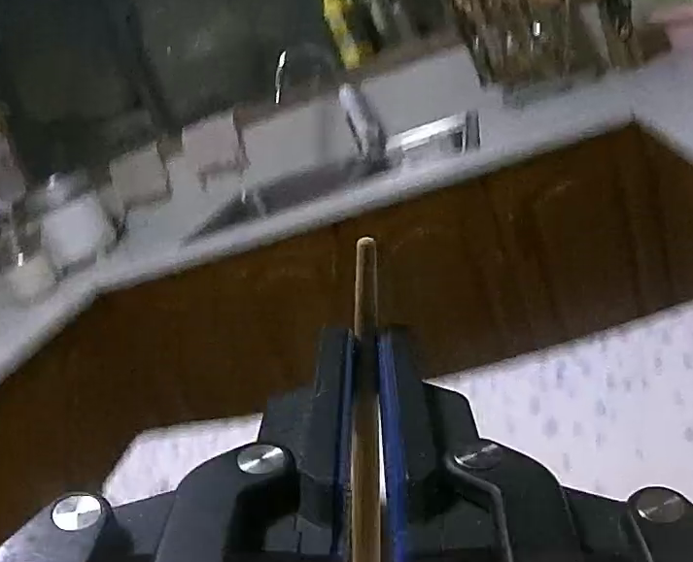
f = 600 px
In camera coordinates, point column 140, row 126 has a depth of 2.13 m.
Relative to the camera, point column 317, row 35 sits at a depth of 1.85 m.
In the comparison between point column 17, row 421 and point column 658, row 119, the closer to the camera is point column 658, row 119.
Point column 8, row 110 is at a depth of 2.19 m.
